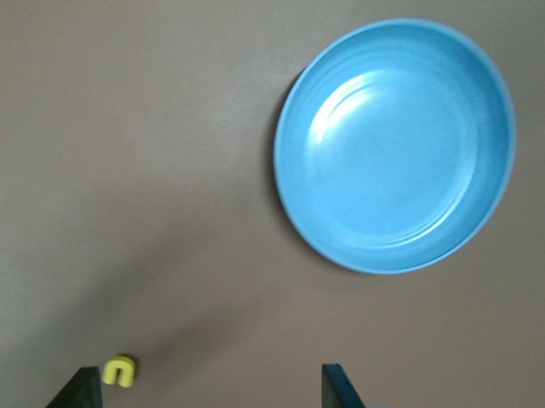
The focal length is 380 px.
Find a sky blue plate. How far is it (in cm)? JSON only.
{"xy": [396, 146], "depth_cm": 31.5}
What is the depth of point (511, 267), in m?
0.350
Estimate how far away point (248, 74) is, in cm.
30.1
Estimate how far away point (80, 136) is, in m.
0.298
